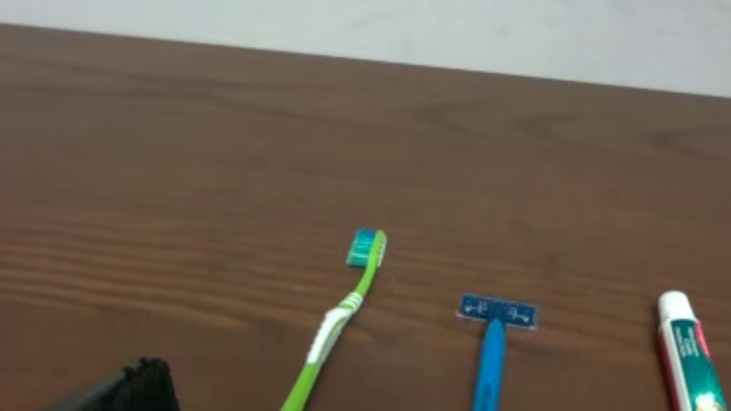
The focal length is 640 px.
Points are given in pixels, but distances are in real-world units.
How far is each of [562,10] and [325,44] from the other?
22.8 centimetres

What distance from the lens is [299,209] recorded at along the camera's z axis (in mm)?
418

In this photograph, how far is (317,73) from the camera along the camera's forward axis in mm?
587

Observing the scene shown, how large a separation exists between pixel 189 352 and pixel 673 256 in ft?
0.922

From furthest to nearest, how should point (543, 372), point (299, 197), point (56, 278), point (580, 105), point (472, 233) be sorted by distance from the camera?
point (580, 105) > point (299, 197) > point (472, 233) > point (56, 278) > point (543, 372)

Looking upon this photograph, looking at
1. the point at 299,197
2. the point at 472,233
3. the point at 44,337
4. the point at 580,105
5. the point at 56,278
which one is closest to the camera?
the point at 44,337

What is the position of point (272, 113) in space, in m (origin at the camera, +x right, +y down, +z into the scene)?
(-0.072, -0.074, 0.524)

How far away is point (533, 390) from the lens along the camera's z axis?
29.9 cm

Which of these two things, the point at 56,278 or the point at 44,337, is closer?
the point at 44,337

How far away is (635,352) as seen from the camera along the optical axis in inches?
12.43

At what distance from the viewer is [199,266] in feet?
1.221

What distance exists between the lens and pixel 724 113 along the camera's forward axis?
21.46 inches

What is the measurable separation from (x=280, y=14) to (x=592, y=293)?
40.4 cm

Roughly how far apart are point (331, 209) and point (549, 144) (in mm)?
188

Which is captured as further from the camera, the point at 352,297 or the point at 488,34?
the point at 488,34

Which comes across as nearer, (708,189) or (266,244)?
(266,244)

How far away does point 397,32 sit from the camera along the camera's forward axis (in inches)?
23.55

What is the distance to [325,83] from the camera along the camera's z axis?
1.878ft

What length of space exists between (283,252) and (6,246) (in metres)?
0.150

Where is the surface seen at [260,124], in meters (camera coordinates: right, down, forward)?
(-0.079, -0.063, 0.508)

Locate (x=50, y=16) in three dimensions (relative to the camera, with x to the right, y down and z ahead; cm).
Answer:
(-30.0, -18.3, 65.4)

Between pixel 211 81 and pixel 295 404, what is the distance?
0.357m

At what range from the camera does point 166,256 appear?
380 mm
